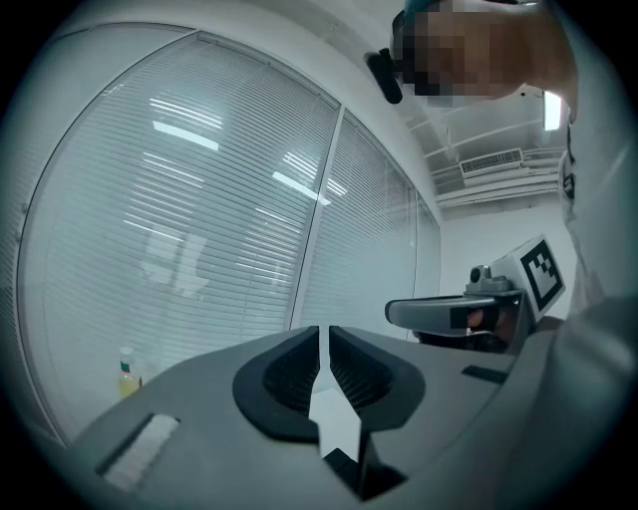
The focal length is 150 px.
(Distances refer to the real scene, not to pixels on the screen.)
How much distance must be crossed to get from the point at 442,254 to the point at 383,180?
1827mm

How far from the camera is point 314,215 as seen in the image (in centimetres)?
59.0

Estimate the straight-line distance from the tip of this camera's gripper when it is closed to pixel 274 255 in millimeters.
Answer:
435

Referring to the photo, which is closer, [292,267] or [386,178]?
[292,267]

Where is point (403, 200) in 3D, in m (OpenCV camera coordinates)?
(0.711, -0.465, 1.161)

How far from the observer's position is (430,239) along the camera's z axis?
5.176ft

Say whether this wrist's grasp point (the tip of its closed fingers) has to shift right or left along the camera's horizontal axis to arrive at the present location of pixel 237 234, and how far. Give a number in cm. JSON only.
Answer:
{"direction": "left", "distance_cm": 26.8}

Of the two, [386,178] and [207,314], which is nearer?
[207,314]

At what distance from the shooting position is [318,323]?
59.5 cm

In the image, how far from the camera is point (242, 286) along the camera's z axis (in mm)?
439

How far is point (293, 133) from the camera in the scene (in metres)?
0.56

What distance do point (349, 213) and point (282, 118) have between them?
55.6 centimetres

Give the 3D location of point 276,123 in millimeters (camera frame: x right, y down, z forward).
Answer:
(-188, -567, 511)

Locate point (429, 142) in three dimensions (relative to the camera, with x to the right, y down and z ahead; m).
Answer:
(1.670, -1.722, 1.695)

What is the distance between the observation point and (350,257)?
723mm

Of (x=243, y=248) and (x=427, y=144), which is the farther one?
(x=427, y=144)

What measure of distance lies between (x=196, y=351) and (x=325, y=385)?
0.58m

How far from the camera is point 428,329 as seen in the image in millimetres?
88

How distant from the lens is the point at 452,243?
74.97 inches

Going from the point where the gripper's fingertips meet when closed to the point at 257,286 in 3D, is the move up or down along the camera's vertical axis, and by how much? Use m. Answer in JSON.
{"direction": "down", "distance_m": 0.052}

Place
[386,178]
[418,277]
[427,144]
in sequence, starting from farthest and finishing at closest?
[427,144], [418,277], [386,178]

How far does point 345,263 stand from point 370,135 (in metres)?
1.00

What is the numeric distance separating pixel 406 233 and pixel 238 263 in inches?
47.31

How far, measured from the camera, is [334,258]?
66.1cm

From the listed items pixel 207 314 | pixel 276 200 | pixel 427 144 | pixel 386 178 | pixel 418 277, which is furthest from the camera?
pixel 427 144

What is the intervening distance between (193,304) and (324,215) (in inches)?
22.59

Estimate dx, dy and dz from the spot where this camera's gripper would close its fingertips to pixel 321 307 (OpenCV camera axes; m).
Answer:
(-0.004, 0.168, 0.500)
